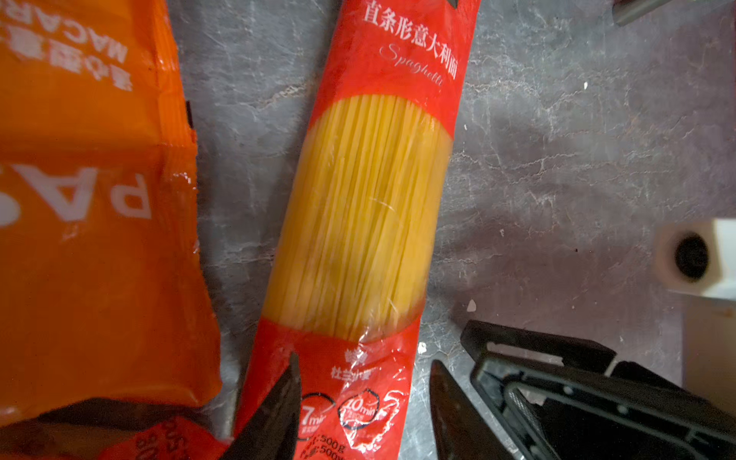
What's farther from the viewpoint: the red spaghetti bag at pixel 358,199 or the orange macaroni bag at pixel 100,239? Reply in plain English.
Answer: The farther one is the red spaghetti bag.
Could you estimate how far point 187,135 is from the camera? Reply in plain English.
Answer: 10.4 cm or so.
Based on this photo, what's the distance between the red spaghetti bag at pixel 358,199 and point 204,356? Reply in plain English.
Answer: 9.0 cm
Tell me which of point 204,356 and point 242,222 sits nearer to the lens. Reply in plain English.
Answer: The nearer one is point 204,356.
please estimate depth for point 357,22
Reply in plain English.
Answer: Estimated at 13.3 cm.
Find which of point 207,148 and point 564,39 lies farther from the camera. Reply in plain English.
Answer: Point 564,39 is deeper.
